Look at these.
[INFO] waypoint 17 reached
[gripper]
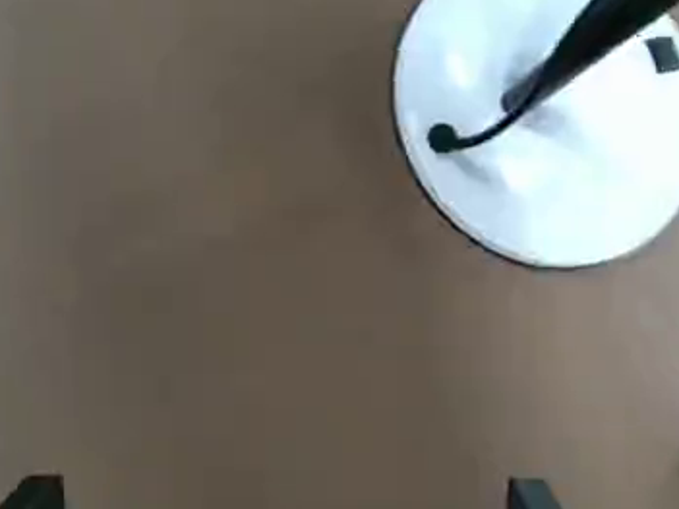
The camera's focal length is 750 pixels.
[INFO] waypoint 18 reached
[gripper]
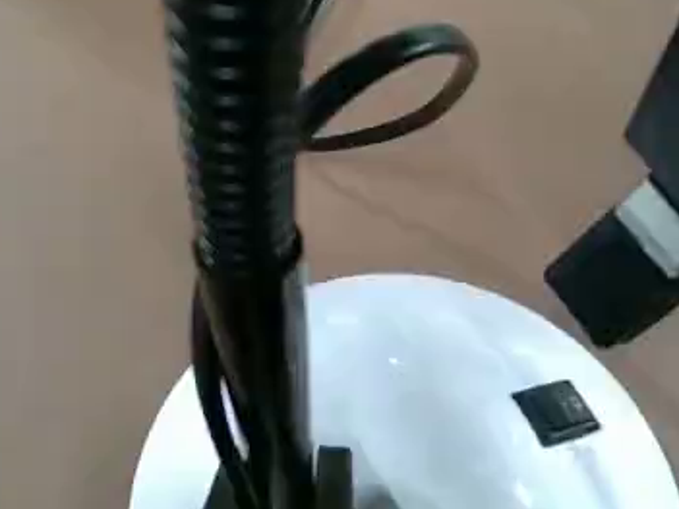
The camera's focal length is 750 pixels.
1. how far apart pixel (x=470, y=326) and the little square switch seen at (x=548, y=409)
31 mm
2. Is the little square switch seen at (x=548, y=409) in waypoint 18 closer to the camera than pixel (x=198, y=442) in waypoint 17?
Yes
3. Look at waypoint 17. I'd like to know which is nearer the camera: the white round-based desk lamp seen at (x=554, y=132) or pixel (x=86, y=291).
Pixel (x=86, y=291)
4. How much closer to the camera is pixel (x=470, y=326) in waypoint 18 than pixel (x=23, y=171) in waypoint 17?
52 mm
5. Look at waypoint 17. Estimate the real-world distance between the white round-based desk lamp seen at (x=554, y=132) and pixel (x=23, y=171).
209 mm
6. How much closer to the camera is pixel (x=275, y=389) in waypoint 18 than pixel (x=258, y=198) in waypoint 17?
186 mm
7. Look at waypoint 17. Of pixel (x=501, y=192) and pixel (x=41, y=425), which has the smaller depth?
Pixel (x=41, y=425)
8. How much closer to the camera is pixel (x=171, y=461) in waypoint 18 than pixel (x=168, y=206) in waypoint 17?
86 mm
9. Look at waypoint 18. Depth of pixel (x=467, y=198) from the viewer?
267 mm
